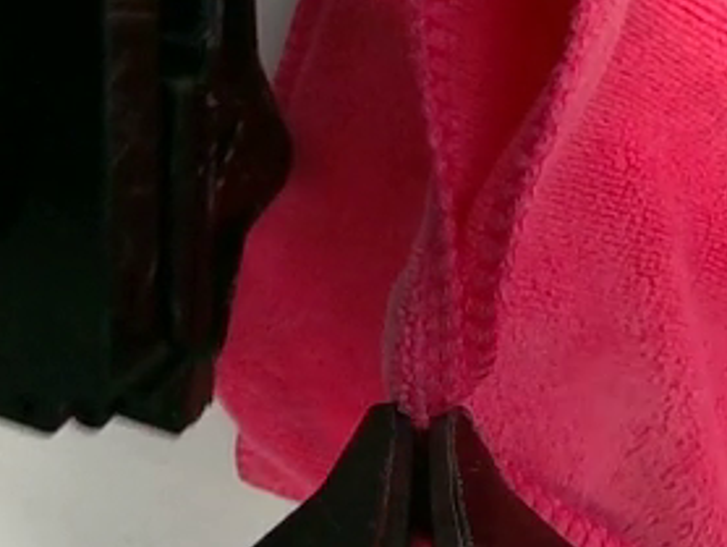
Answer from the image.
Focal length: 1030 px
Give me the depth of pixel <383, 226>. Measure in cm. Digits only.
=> 22.0
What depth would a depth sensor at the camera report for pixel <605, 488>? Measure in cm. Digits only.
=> 21.1
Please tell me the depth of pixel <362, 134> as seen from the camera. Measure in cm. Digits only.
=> 21.5
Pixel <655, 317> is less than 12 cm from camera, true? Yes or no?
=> no
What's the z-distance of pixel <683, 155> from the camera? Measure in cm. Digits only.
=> 19.7
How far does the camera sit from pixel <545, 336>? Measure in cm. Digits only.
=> 20.2
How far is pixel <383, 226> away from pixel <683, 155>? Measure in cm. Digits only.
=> 6.4
